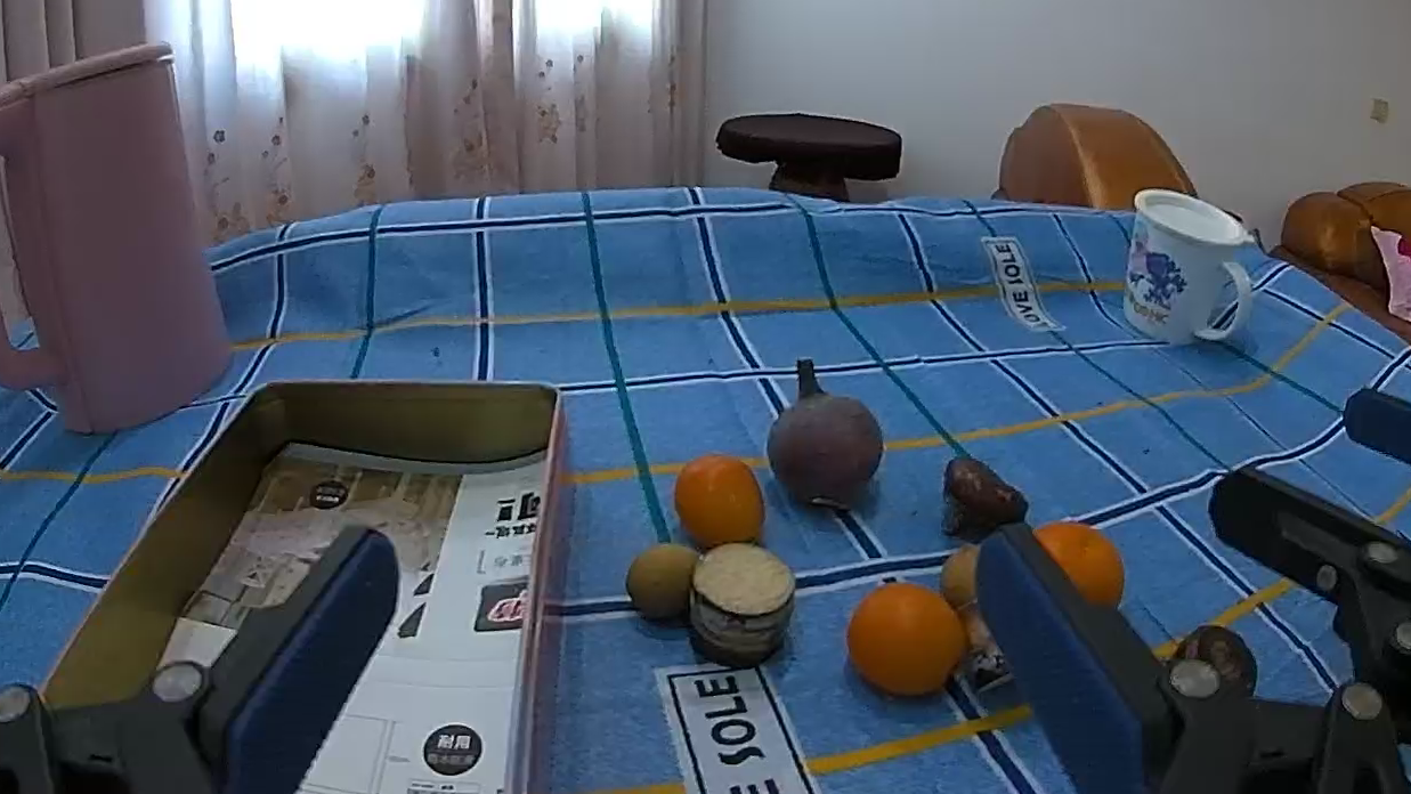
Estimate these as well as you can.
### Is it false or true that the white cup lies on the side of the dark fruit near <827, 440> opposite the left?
True.

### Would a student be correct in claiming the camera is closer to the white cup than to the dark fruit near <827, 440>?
No.

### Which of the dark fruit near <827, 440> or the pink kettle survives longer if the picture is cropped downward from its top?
The dark fruit.

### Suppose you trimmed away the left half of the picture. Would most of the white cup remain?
Yes.

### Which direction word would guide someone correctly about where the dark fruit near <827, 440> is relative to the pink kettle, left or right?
Right.

